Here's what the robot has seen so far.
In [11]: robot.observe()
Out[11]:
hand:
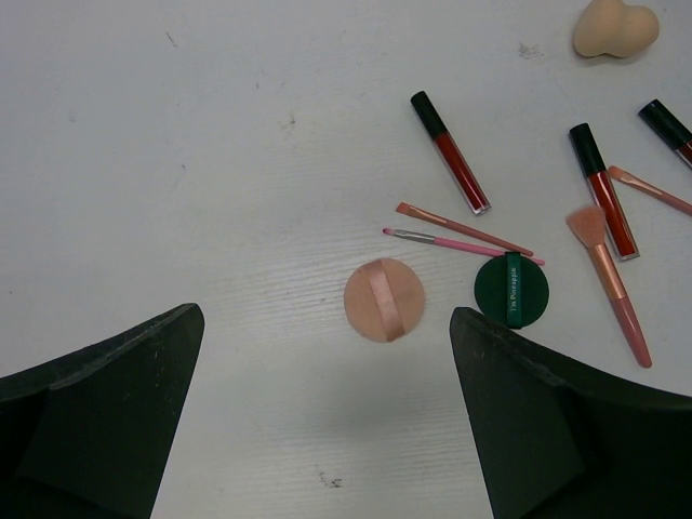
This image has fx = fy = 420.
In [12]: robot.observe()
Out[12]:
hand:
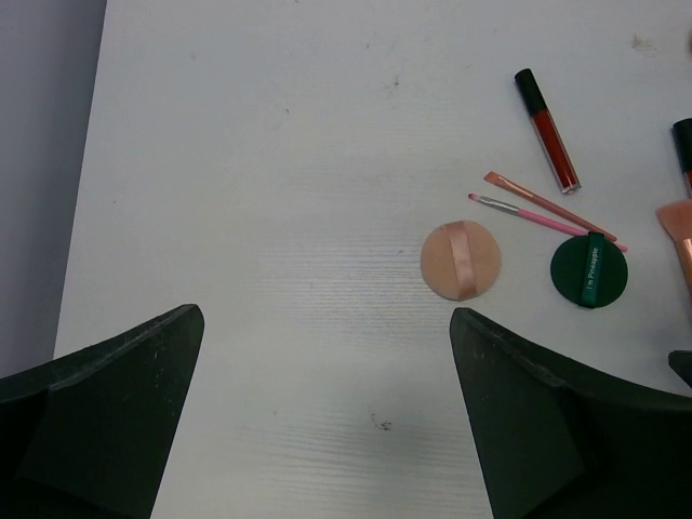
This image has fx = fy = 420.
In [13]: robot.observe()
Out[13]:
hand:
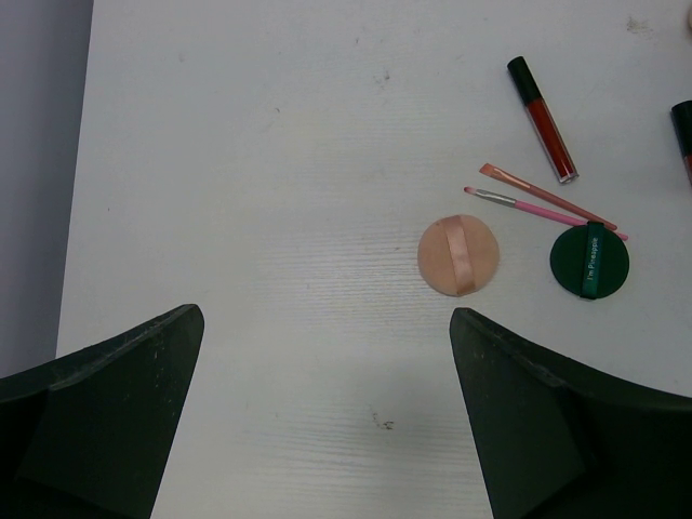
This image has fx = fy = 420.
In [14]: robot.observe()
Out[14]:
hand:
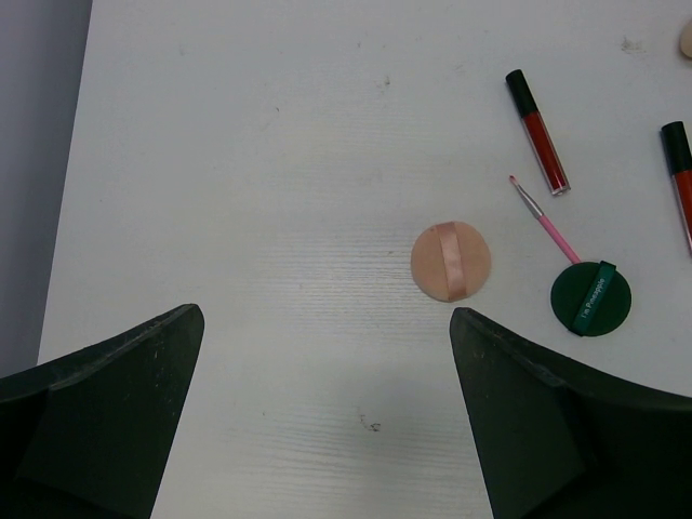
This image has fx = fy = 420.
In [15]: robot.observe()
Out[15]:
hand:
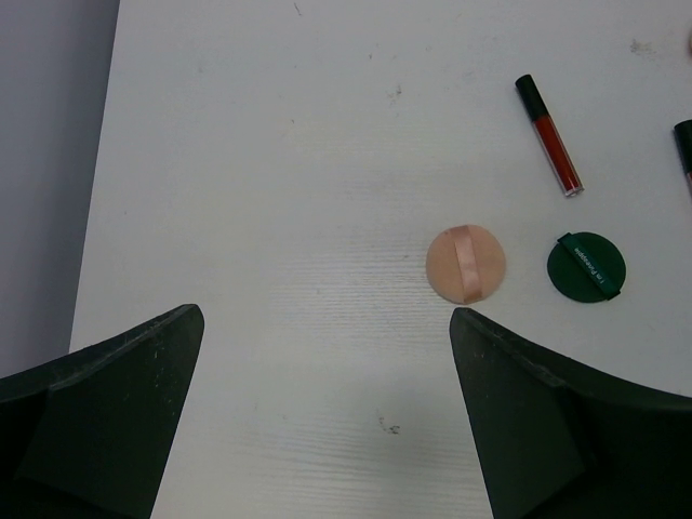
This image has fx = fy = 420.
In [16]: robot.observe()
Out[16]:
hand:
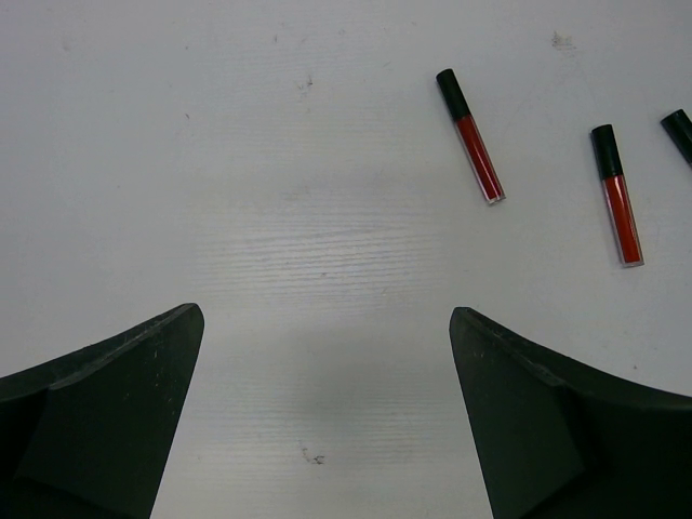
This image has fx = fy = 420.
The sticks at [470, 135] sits 300 millimetres from the camera.
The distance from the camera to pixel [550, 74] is 312 millimetres.
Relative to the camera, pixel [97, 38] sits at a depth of 320 millimetres.
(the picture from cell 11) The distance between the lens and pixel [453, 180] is 317 millimetres.
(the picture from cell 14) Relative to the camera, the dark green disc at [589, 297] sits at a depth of 292 millimetres.
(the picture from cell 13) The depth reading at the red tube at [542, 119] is 310 millimetres.
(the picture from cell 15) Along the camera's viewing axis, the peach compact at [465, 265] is 311 millimetres out.
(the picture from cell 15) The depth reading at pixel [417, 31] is 367 millimetres.
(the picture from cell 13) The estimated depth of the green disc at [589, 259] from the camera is 289 millimetres.
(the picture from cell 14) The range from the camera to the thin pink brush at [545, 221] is 312 millimetres.
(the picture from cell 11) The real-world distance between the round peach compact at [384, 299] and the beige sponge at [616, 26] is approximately 249 millimetres.
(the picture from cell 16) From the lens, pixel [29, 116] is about 316 millimetres away.
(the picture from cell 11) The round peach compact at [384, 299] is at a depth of 298 millimetres.
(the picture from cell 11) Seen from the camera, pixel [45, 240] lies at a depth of 341 millimetres.
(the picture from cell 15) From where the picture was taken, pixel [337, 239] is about 343 millimetres away.
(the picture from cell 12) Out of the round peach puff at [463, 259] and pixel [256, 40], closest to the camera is the round peach puff at [463, 259].
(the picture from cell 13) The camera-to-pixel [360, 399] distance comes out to 309 millimetres.
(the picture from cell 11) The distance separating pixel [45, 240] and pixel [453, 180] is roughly 329 millimetres.
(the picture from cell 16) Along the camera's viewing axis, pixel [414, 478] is 290 millimetres out.
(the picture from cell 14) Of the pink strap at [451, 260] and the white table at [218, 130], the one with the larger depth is the white table.
